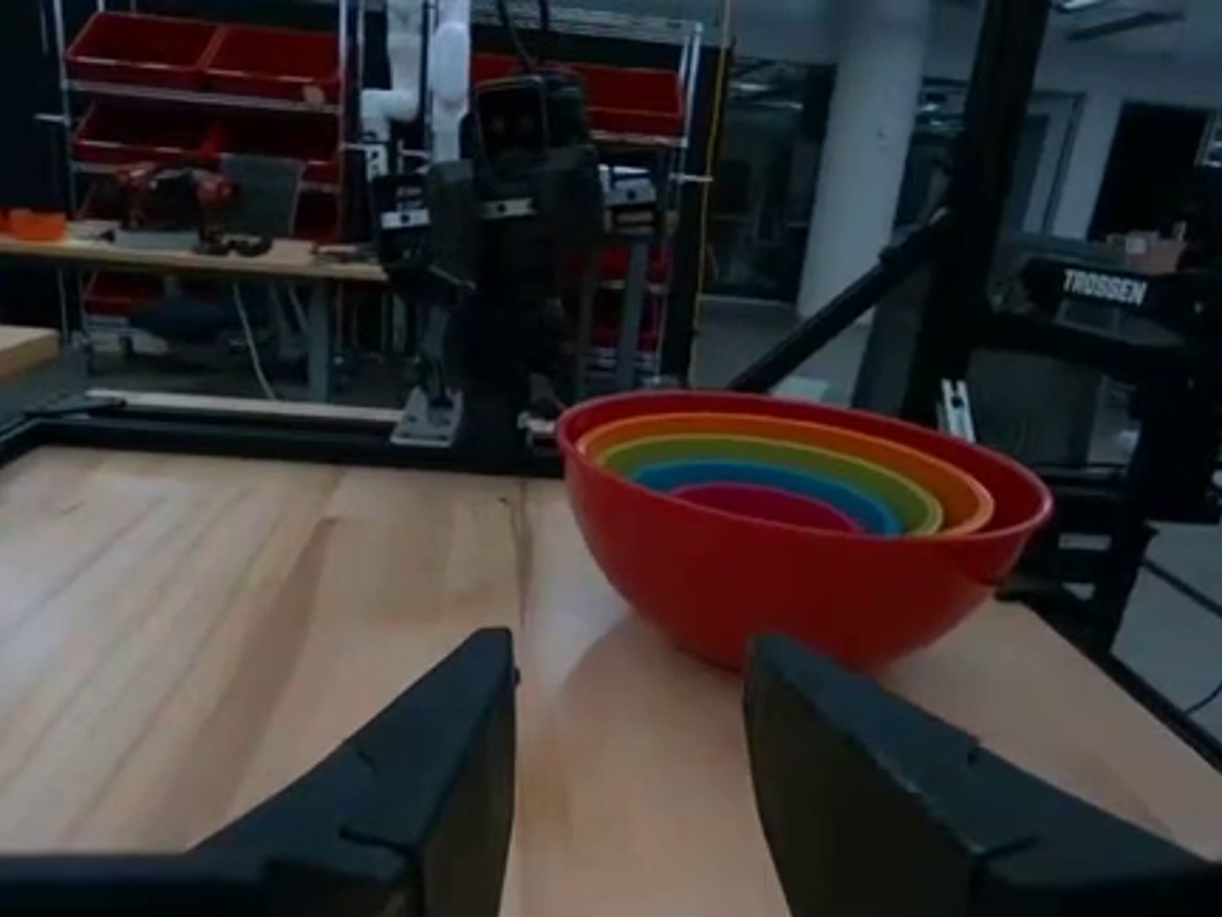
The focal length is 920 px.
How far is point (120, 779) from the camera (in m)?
0.367
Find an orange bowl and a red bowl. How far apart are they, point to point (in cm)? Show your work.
Orange bowl: at (960, 493), depth ~ 49.3 cm
Red bowl: at (725, 578), depth ~ 40.8 cm
Offset in the image plane ~ 14.7 cm
Depth offset = 49.3 - 40.8 = 8.5 cm
Distance = sqrt(offset in the image plane**2 + depth offset**2) = sqrt(14.7**2 + 8.5**2) = 17.0 cm
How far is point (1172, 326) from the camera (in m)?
0.734
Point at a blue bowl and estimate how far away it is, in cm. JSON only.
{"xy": [688, 471], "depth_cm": 58.0}
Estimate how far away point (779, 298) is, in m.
4.888
